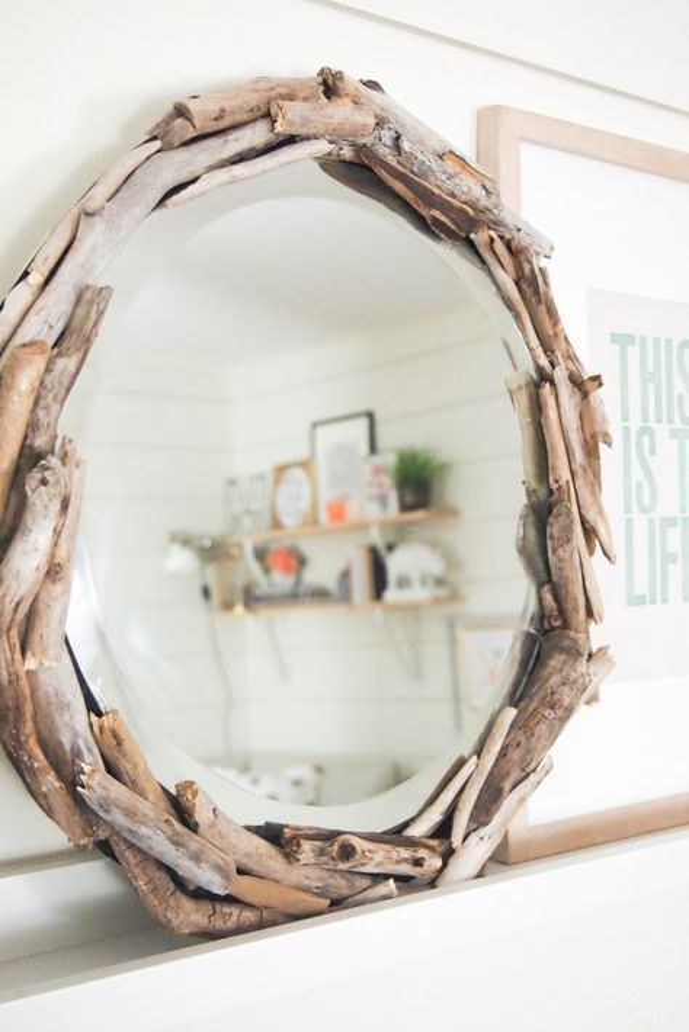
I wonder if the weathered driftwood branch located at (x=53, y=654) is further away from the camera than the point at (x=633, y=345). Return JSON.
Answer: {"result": false}
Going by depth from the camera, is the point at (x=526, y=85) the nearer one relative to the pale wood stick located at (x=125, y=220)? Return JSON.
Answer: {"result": false}
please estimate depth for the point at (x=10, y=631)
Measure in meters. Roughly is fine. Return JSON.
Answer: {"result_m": 1.3}
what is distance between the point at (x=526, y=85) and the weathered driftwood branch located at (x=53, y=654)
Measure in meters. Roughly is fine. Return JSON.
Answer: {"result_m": 0.7}
